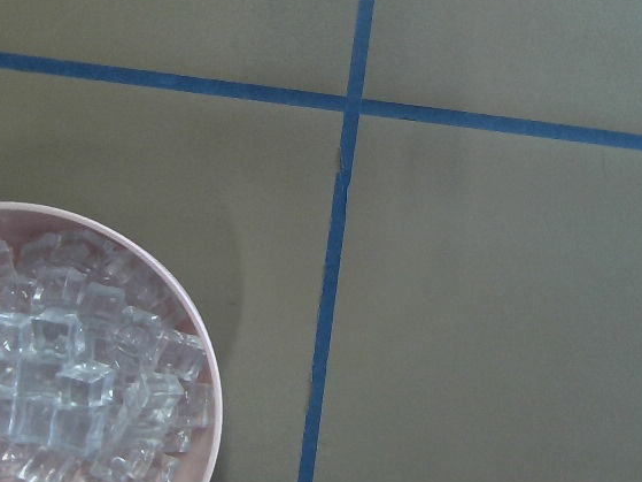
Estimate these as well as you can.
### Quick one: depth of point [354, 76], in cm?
Somewhere near 34.8 centimeters.

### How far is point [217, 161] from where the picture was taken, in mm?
Roughly 345 millimeters.

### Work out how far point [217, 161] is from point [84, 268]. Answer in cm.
Roughly 10.7 centimeters.

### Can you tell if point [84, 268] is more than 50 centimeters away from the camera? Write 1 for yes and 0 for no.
0

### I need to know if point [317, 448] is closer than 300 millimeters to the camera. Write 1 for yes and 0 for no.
0

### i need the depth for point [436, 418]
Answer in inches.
About 14.3 inches from the camera.

